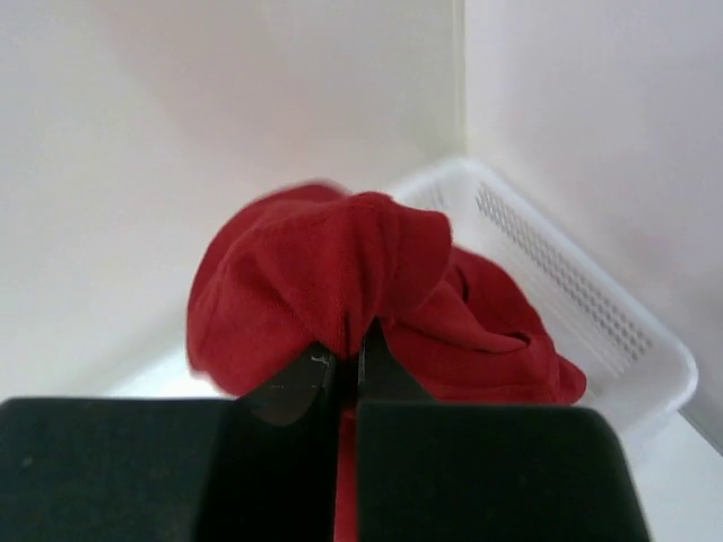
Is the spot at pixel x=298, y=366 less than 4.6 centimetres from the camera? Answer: No.
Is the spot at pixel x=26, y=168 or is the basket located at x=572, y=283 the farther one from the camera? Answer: The basket located at x=572, y=283.
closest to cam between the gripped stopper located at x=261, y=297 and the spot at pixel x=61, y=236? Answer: I can't tell, because I don't see any gripped stopper.
